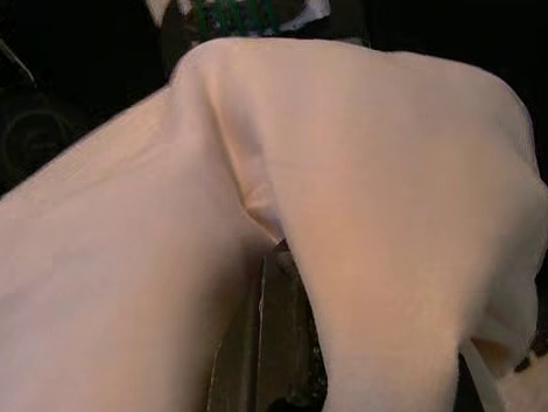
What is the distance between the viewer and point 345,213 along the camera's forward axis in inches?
2.95

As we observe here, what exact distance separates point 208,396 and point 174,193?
0.147 feet

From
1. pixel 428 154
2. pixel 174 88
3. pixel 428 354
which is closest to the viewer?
pixel 428 354

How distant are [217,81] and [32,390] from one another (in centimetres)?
8.0

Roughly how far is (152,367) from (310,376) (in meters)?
0.03

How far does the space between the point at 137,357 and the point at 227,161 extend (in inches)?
1.92

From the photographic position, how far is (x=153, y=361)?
72mm

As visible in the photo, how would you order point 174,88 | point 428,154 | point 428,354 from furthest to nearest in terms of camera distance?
point 174,88 > point 428,154 > point 428,354

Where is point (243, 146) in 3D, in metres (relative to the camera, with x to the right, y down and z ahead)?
(-0.007, -0.013, 0.105)

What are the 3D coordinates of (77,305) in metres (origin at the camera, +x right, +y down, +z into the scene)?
(-0.034, 0.017, 0.083)

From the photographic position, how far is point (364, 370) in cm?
6.1

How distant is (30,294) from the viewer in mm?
91

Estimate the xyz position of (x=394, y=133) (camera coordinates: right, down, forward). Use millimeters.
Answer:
(23, -14, 90)

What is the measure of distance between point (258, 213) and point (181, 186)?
18 mm

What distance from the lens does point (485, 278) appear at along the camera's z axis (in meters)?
0.07

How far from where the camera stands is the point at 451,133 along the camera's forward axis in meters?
0.09

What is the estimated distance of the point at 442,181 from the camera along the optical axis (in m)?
0.08

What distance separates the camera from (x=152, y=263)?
0.09 metres

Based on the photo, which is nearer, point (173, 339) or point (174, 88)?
point (173, 339)

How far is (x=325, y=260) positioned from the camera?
71mm

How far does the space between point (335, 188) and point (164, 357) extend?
0.04 meters

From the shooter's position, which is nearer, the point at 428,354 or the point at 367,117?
the point at 428,354
